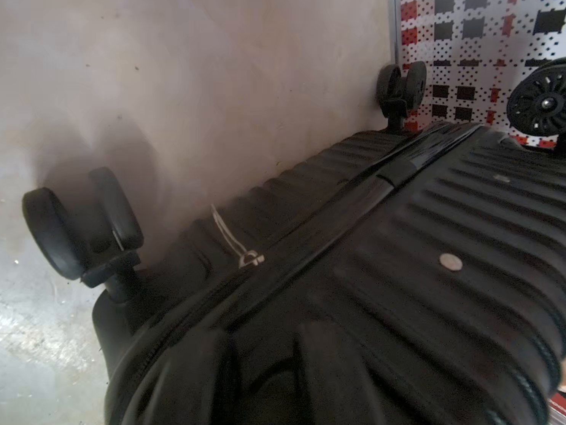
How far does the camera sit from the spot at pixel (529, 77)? The distance from the camera to the spot at pixel (529, 77) is 26.4 cm.
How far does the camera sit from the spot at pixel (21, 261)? The distance from the camera to the spot at pixel (21, 261) is 14.8 cm.
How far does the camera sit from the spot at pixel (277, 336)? The distance from the camera to the spot at pixel (277, 336) is 11.4 cm.
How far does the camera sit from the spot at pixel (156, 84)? The distance from the camera to the spot at pixel (156, 84) is 16.8 cm.
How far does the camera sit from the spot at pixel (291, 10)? The distance from the camera to the spot at pixel (291, 10) is 22.2 cm.
